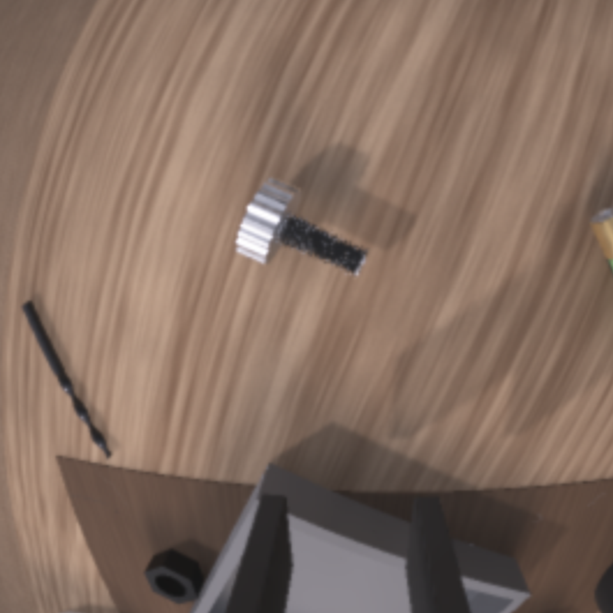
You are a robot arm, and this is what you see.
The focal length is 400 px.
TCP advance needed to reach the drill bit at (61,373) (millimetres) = 27
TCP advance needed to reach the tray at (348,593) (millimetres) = 25
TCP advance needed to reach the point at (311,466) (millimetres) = 30
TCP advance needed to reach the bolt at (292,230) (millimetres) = 18
